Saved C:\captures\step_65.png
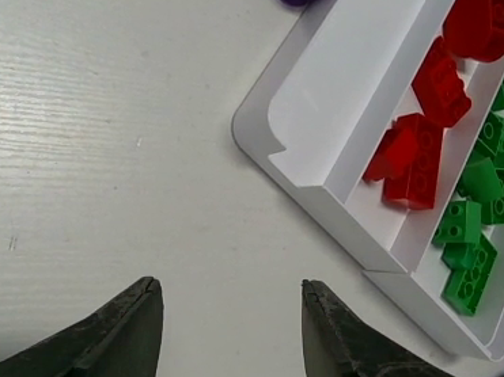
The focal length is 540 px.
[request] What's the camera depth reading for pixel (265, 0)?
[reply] 34.6 centimetres.
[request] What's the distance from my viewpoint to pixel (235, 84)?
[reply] 32.8 centimetres.
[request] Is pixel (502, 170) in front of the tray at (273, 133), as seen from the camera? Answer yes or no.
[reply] No.
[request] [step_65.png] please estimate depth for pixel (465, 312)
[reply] 42.6 centimetres.
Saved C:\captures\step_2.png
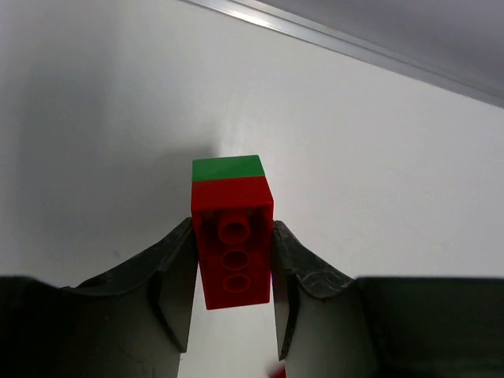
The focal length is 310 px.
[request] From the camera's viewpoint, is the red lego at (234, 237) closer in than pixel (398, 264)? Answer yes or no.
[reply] Yes.
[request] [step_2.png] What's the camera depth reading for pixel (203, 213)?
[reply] 11.8 centimetres.
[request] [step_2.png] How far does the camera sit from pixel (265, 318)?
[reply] 22.2 centimetres.
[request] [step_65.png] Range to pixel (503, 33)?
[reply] 42.0 centimetres.
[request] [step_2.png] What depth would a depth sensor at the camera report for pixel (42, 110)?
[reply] 16.6 centimetres.
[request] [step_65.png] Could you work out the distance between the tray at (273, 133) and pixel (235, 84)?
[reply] 5.2 centimetres.
